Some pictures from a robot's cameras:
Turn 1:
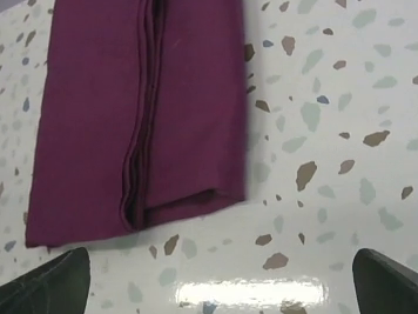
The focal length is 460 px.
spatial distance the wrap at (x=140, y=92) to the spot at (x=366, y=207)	23.4 centimetres
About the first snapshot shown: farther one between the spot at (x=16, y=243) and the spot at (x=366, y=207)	the spot at (x=16, y=243)
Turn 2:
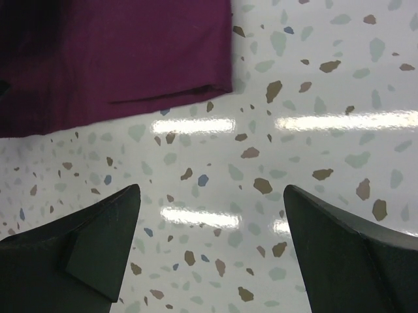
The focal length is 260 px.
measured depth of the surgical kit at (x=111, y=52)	32.3 centimetres
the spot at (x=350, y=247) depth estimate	7.8 centimetres
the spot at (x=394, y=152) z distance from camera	23.3 centimetres
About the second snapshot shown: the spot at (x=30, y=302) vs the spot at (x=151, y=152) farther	the spot at (x=151, y=152)
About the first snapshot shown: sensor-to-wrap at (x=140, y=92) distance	44.2 centimetres
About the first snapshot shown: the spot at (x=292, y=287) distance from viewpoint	32.7 centimetres
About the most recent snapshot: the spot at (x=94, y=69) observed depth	34.4 centimetres
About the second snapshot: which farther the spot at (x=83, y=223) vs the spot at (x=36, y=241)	the spot at (x=83, y=223)
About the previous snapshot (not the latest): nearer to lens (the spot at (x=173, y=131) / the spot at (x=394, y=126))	the spot at (x=394, y=126)
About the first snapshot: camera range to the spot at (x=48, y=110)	50.8 centimetres
